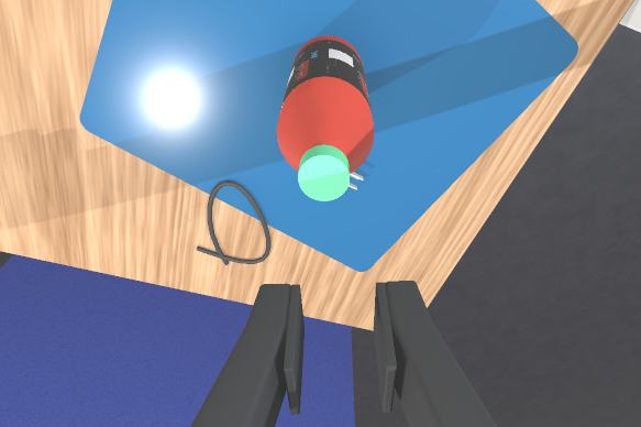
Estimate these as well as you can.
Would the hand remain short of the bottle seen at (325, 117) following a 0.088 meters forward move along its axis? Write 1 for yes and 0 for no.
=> 1
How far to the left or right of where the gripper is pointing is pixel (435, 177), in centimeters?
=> From here, 11.3 centimeters to the right.
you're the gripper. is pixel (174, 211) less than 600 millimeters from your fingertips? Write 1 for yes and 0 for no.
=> 1
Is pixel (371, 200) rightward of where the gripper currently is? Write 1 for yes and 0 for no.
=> 1
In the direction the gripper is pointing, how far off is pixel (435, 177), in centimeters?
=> Pixel (435, 177): 32.0 centimeters.
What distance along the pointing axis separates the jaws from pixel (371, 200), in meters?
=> 0.321 meters along the approach axis.
